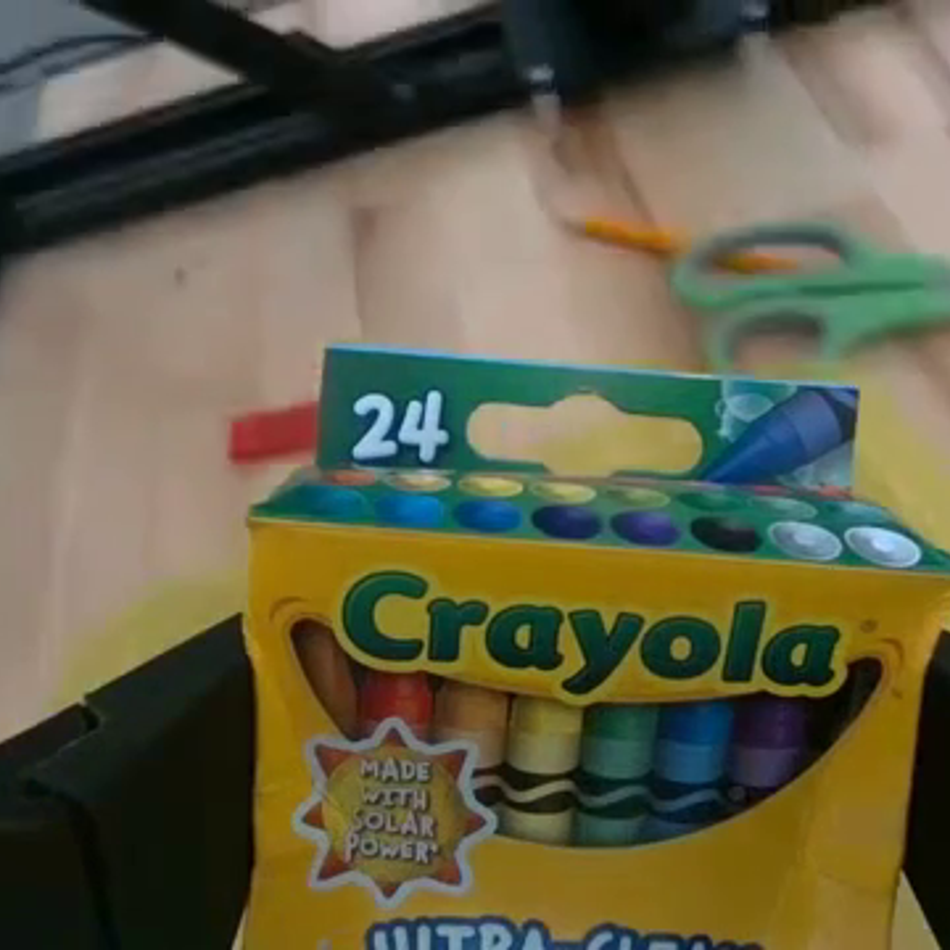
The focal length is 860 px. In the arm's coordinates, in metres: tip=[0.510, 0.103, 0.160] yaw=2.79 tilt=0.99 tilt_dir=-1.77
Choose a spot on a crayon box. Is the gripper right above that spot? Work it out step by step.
Crayon box: pixel (602, 676)
Where the gripper would land: (572, 628)
Gap right in the image ≈ 0.005 m
Gap up in the image ≈ -0.013 m
Image right, in the arm's axes = (cos(yaw), sin(yaw)) = (cos(2.79), sin(2.79)) = (-0.939, 0.344)
Image up, in the arm's axes = (-sin(yaw), cos(yaw)) = (-0.344, -0.939)
Move = gap right × image right + gap up × image up = 0.005 × (-0.939, 0.344) + (-0.013) × (-0.344, -0.939) = (0.000, 0.014) m
New position = tip + move = (0.510, 0.103) + (0.000, 0.014) = (0.510, 0.117) m
Length of the move = √(0.000² + 0.014²) = 0.014 m
Lined up (within 0.02 m)? 0.014 < 0.02, so yes
